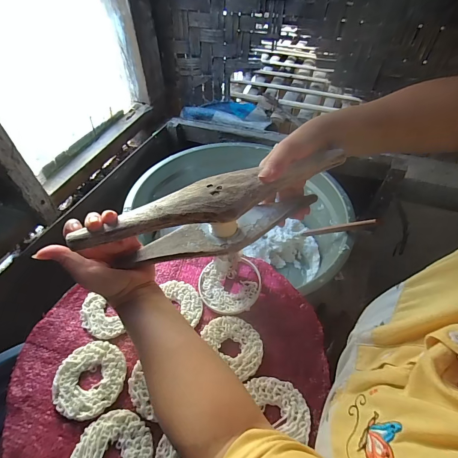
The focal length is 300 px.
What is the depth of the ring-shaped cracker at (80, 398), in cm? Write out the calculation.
Edges: (89, 342), (89, 420)
Physical size: about 9.1 cm
Apparent size = 420 - 342 = 78 px
Depth = focal length * physical size / apparent size = 300 * 9.1 / 78 = 35.0 cm
